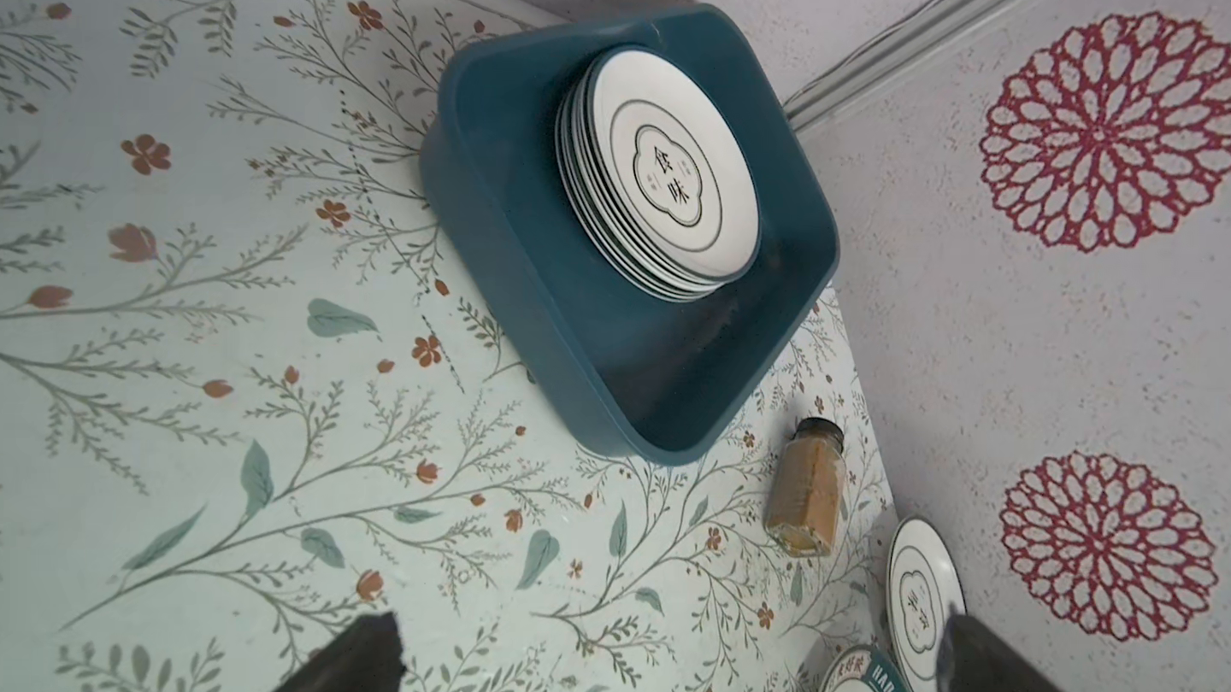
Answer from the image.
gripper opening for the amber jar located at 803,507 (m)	0.056
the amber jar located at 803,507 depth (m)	0.453
